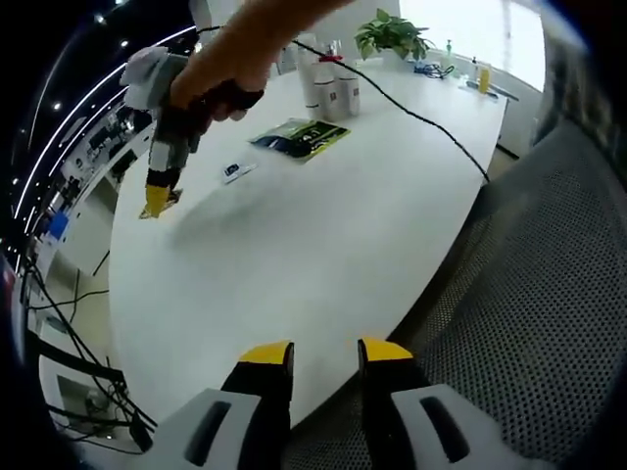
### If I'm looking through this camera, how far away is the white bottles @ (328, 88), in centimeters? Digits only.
28.2

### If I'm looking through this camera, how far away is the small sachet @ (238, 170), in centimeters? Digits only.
28.7

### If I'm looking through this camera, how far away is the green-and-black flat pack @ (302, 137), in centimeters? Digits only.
30.6

